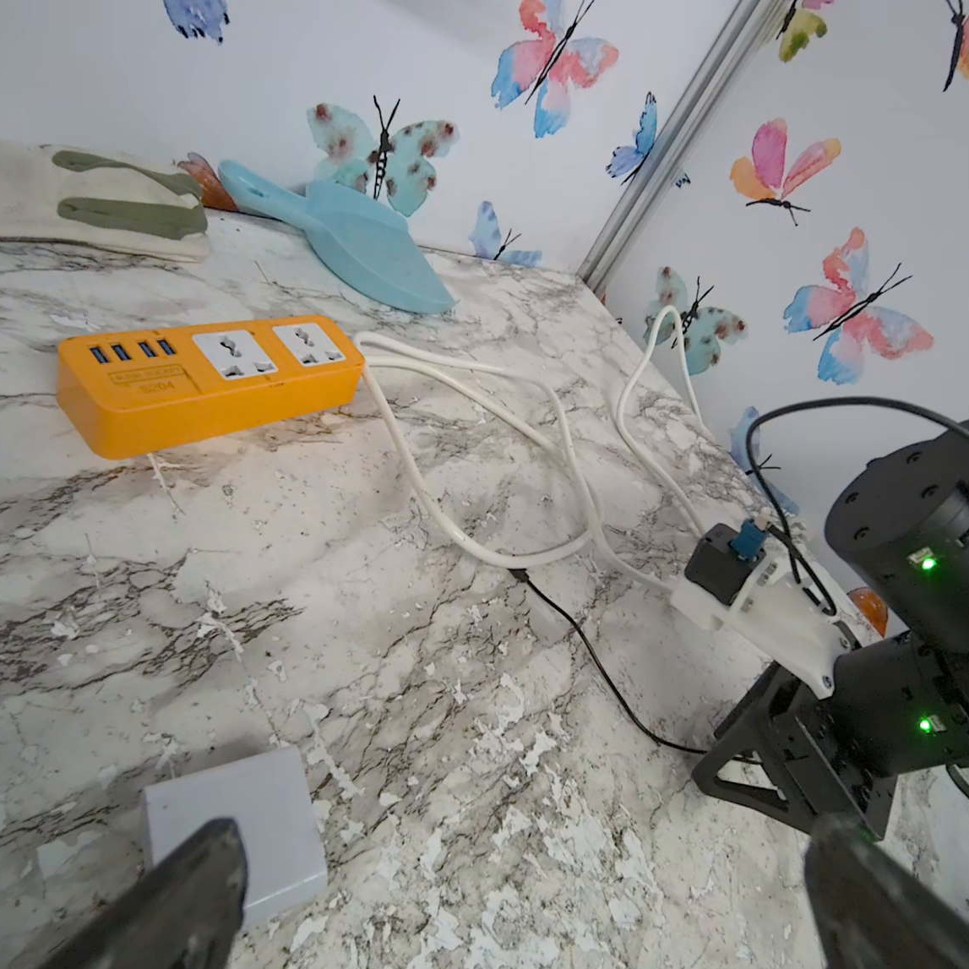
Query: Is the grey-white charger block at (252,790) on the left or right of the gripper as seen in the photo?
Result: Left.
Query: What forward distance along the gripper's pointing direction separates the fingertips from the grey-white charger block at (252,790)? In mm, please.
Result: About 78 mm.
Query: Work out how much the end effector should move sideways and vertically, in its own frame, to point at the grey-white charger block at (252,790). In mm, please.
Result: Left by 94 mm, down by 85 mm.
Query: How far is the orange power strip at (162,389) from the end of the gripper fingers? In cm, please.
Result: About 28.1 cm.
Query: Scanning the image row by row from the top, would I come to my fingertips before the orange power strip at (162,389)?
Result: No.
